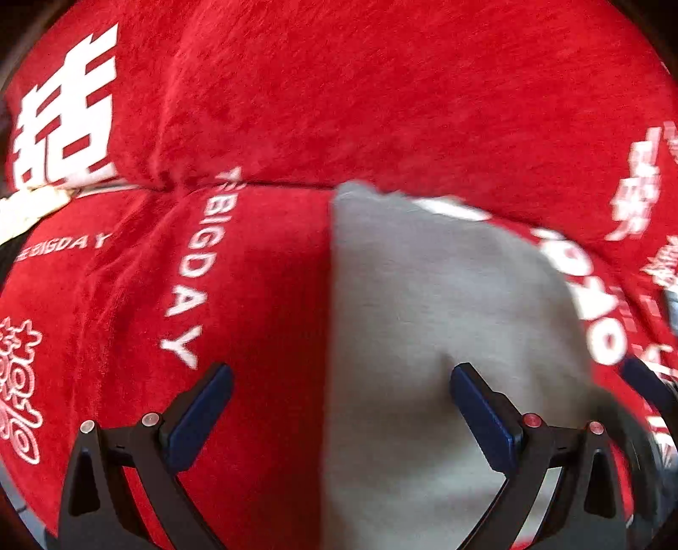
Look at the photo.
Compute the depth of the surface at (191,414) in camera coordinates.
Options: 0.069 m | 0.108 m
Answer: 0.069 m
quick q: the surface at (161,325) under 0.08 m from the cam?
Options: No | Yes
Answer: No
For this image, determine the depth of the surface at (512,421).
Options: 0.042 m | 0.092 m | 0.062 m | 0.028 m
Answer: 0.062 m
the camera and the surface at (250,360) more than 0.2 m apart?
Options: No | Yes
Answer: No
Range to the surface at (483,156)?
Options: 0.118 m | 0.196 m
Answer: 0.196 m
